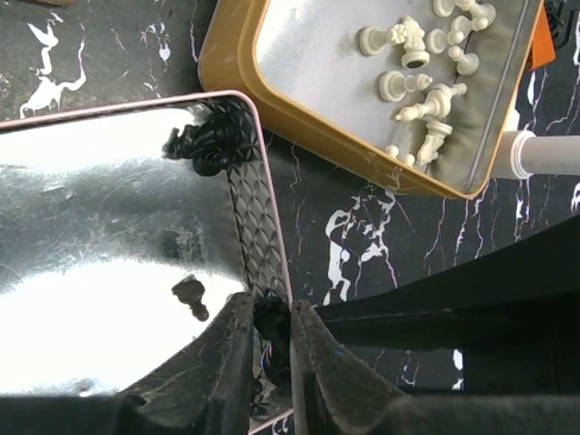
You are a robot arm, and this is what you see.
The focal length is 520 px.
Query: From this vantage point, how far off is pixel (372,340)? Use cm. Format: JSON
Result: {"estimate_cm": 18.4}
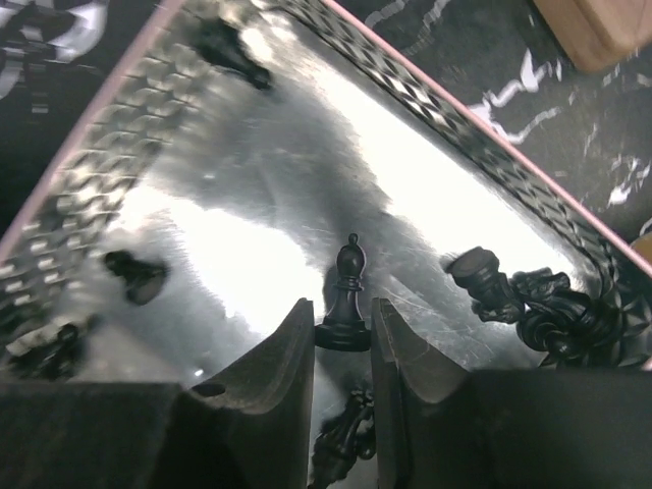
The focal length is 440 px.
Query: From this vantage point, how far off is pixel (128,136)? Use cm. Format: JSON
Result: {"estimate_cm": 15.3}
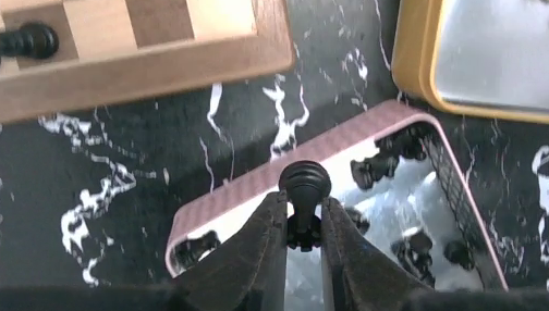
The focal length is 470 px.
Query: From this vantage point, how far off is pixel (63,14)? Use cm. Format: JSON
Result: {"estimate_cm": 24.8}
